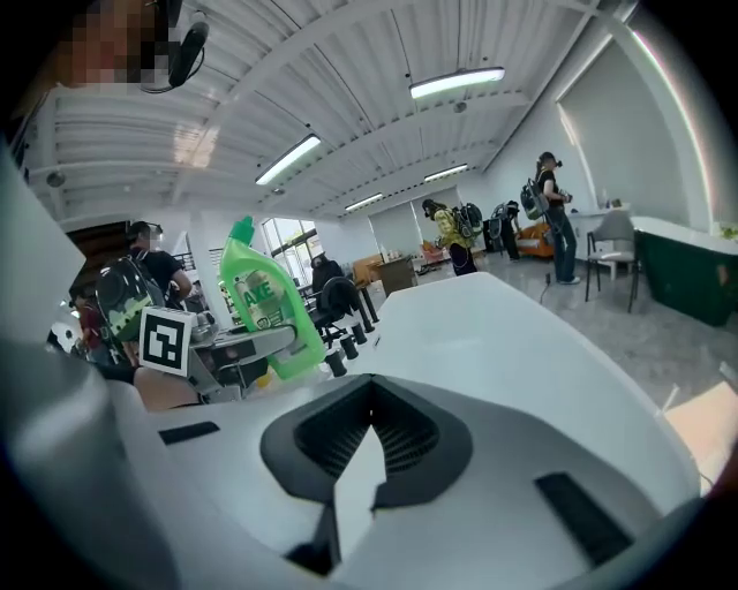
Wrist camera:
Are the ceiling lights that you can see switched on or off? The ceiling lights are switched on.
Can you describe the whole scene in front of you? I see a large indoor room with a pale ceiling and a grey floor, viewed through a wide-angle lens. Several people stand around the room, some of them wearing backpacks, with chairs and other furniture nearby. Closer to me are a plastic bottle, a square black-and-white marker and a white surface.
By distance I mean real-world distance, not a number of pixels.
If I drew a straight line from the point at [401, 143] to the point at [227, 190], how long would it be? 3.33 m
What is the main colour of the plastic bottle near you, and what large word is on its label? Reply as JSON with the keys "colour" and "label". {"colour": "green", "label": "AXE"}
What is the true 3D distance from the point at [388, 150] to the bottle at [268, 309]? 3.91 m
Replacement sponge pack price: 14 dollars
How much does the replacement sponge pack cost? The replacement sponge pack costs 14 dollars.
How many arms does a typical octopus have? A typical octopus has eight arms.
